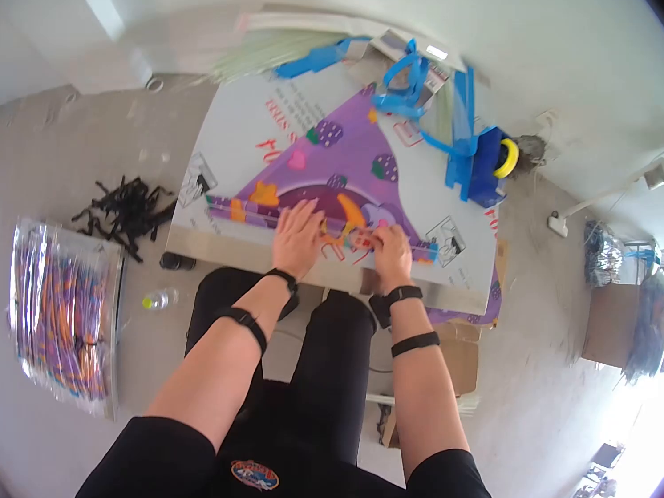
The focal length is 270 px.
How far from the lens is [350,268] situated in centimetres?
62.6

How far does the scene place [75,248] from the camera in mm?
665

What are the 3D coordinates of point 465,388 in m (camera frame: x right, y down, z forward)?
(0.604, 0.611, 0.997)

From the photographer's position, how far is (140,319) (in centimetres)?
82.6

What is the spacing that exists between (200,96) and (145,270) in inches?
31.07

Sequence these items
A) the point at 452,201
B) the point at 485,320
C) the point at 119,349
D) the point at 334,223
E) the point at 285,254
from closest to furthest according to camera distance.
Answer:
the point at 285,254, the point at 334,223, the point at 452,201, the point at 119,349, the point at 485,320

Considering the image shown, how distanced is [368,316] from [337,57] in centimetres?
64.0

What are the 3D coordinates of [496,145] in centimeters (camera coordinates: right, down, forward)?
(42.6, -26.0, 57.2)

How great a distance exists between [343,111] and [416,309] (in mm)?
450

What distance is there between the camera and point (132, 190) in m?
0.81

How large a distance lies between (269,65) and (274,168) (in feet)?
0.94

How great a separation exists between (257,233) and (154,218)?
637 millimetres

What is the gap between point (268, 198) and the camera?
1.774 ft

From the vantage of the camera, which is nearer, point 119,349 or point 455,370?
point 119,349

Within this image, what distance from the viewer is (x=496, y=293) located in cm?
98.5

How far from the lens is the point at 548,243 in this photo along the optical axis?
1.22m

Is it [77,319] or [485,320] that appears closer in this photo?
[77,319]

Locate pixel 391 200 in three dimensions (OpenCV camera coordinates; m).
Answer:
(0.134, -0.109, 0.599)

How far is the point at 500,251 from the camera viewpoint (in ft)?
3.31

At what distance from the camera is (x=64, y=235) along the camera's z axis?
653 millimetres

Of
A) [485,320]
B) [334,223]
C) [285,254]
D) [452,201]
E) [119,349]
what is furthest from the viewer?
[485,320]

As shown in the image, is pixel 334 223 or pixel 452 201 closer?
pixel 334 223

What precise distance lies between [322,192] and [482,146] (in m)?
0.45
